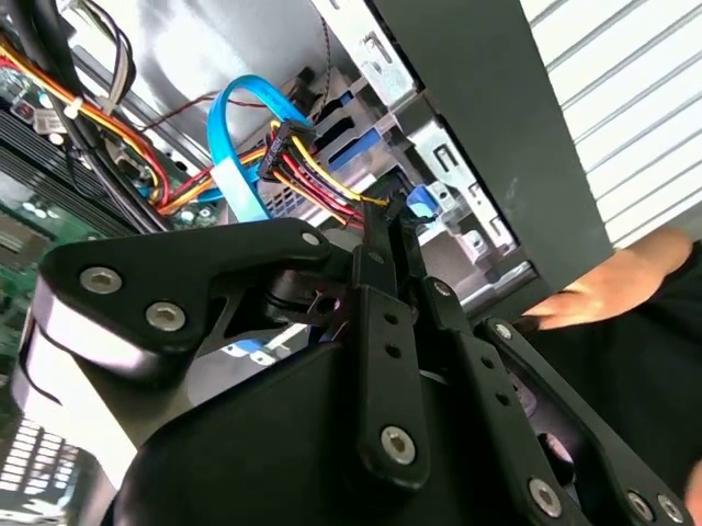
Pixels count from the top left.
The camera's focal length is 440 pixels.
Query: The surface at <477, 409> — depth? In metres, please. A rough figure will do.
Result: The camera is 0.08 m from the surface at <477, 409>.
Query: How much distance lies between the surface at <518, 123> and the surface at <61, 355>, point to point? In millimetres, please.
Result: The distance is about 148 mm.
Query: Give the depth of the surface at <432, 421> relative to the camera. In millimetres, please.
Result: Somewhere near 81 mm.
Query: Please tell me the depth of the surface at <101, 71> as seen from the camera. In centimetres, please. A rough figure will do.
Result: I'd say 26 cm.
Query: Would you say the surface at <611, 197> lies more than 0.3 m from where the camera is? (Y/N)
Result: Y
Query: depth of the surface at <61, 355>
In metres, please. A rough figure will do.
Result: 0.07 m, roughly.
